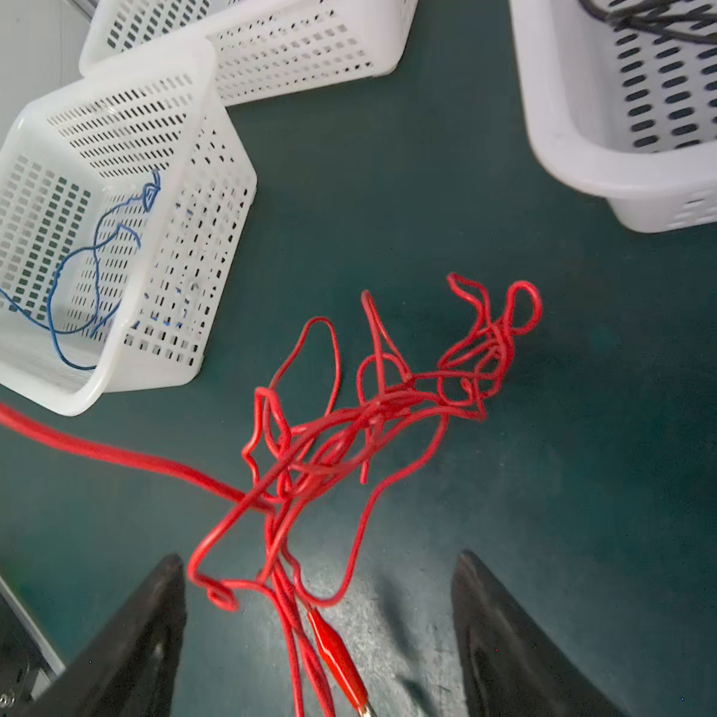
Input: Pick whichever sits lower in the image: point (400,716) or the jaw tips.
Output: point (400,716)
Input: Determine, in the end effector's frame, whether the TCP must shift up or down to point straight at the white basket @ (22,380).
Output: down
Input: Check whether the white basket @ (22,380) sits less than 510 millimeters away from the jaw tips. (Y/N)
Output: Y
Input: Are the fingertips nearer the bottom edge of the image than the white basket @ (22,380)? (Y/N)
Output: Y
